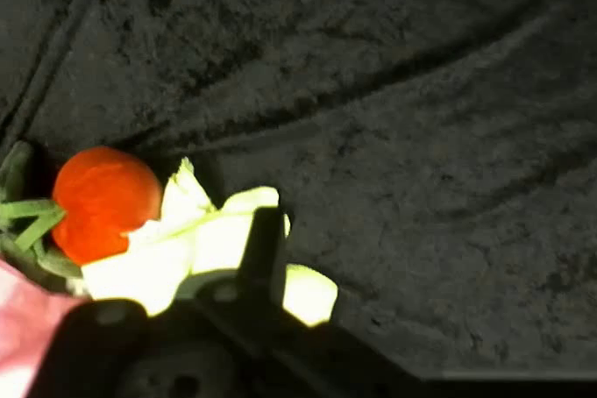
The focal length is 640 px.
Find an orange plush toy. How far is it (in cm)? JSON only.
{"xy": [108, 187], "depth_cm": 41.5}
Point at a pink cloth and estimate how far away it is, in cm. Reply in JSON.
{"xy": [10, 318], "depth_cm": 43.8}
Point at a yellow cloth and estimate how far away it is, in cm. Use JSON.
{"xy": [189, 244], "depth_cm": 43.4}
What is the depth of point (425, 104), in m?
0.417
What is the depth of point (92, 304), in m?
0.107
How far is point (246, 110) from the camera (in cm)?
43.8
